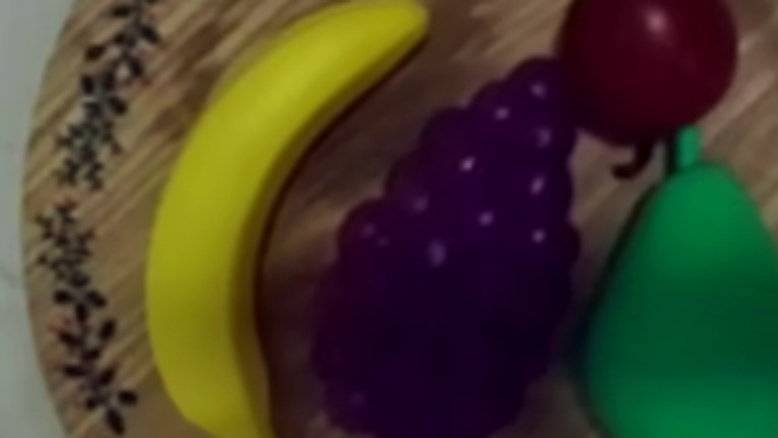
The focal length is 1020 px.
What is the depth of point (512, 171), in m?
0.274
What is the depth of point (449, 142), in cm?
27.6
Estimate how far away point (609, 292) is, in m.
0.269
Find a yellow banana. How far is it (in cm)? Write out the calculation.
Location: (331, 56)
Opposite edges: (205, 432), (321, 12)
Apparent span = √((321 - 205)² + (432 - 12)²) = 436 px
Physical span ≈ 13.5 cm
Distance from the camera = focal length · physical span / apparent span = 1020 · 13.5 / 436 = 31.6 cm
